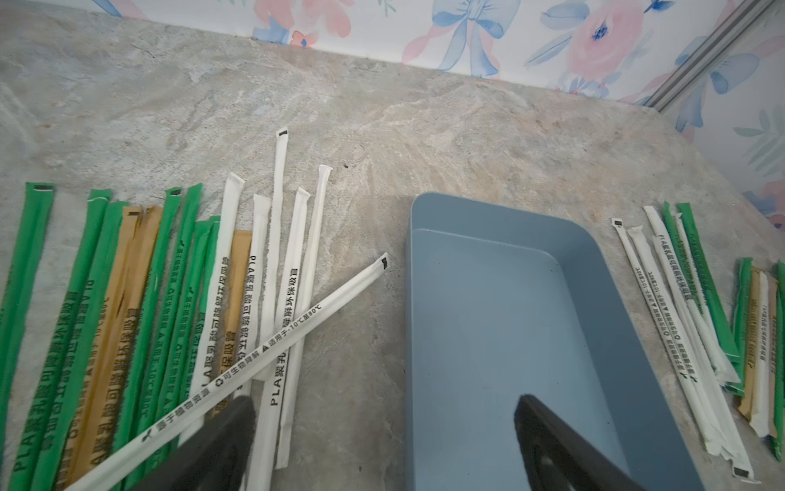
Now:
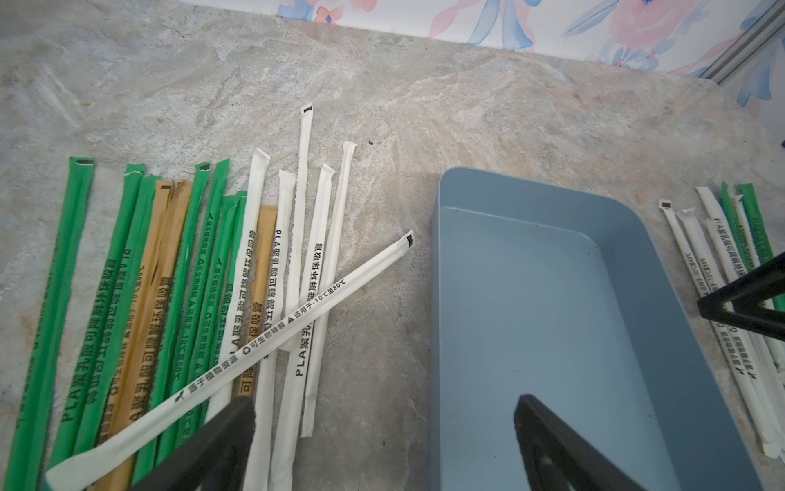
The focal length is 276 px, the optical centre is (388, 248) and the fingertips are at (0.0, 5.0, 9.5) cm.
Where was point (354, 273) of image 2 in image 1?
[330, 297]
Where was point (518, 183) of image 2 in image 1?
[485, 207]
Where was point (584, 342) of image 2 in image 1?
[547, 354]
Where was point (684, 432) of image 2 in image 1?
[637, 436]
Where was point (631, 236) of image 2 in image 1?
[588, 254]
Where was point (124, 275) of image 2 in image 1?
[86, 308]
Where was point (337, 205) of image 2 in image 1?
[313, 228]
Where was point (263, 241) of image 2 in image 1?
[237, 268]
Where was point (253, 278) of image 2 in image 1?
[226, 306]
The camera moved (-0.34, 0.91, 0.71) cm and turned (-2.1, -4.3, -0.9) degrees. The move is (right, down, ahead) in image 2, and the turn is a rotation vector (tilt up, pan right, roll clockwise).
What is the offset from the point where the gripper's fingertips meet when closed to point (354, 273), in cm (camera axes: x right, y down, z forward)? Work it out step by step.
Match in image 1: (330, 297)
Lens distortion: small, but non-square pixels can throw off triangulation
Depth ≈ 20.3 cm
Right of the camera ≈ -2.4 cm
Down from the camera ≈ 1.7 cm
Offset = (right, down, depth) - fingertips = (-2.4, 1.7, 20.3) - (0.0, 5.0, 9.5) = (-2.4, -3.3, 10.8) cm
Would closing now pinch that exact spot? no
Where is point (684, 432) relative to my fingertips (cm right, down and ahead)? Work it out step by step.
Match in image 1: (637, 436)
Lens distortion: small
With the camera's turn undone = (637, 436) rotated by (2.1, 4.3, 0.9) degrees = (667, 439)
Disparity in x = 667 - 684 = -17 px
Pixels from centre = 667 - 388 = 279 px
Depth = (focal length × move right - pixels from centre × move ahead) / disparity = (276 × (-0.34) - 279 × 0.71) / (-17) = (-93.84 - 198.09) / (-17) = -291.93 / (-17) = 17.2 cm
Right of the camera ≈ 18.6 cm
Down from the camera ≈ 10.8 cm
Offset = (right, down, depth) - fingertips = (18.6, 10.8, 17.2) - (0.0, 5.0, 9.5) = (18.6, 5.8, 7.7) cm
Would closing now pinch that exact spot? no
